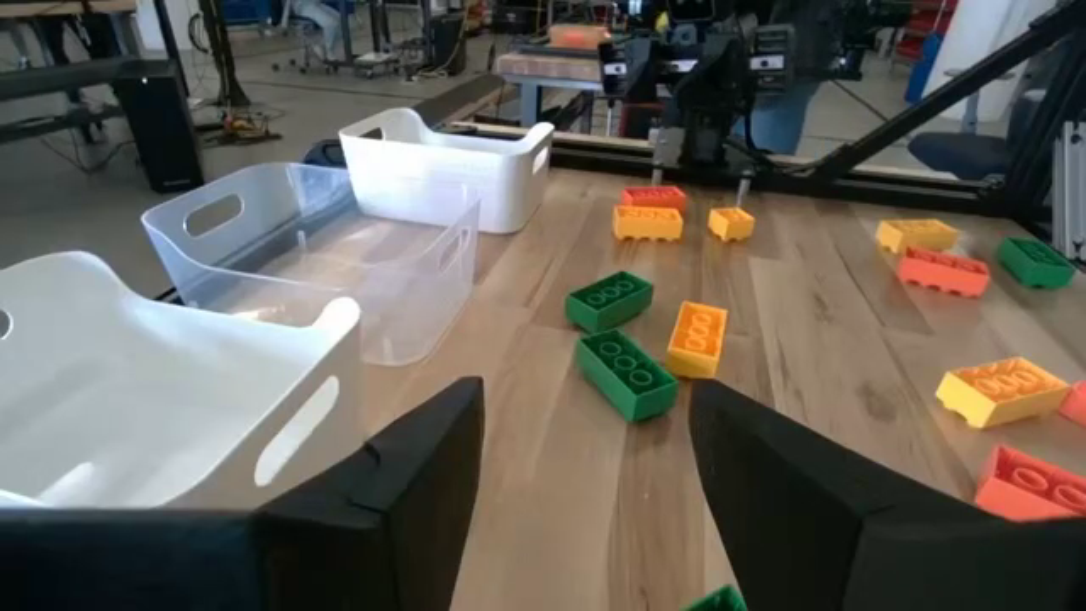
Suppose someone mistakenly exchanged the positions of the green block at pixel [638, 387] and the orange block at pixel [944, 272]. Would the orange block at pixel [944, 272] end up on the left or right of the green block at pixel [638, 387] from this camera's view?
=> left
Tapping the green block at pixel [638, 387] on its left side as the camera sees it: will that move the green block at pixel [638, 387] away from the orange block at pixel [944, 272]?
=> no
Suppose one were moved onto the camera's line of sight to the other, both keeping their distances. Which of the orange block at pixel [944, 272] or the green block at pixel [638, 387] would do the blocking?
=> the green block
